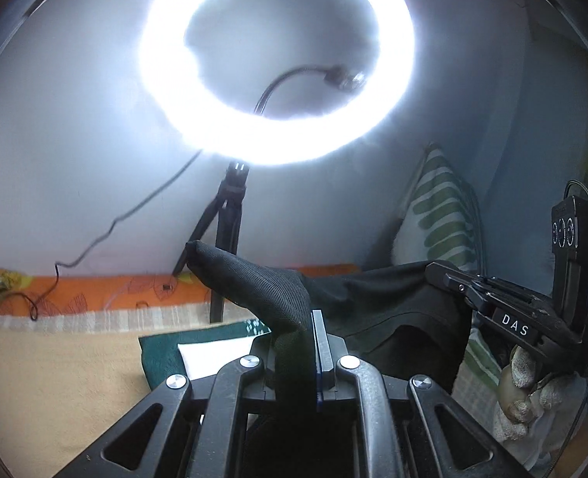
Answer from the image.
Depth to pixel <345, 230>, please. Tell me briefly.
511 millimeters from the camera.
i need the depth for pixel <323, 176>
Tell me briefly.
395 millimeters, roughly.
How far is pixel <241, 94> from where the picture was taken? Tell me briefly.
Close to 206 millimeters.
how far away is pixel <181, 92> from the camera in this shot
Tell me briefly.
Maybe 168 millimeters.
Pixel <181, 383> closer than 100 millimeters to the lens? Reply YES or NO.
YES
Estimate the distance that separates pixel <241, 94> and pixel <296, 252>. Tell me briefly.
About 315 millimeters apart.
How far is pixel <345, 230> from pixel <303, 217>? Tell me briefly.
Around 131 millimeters, point to point.
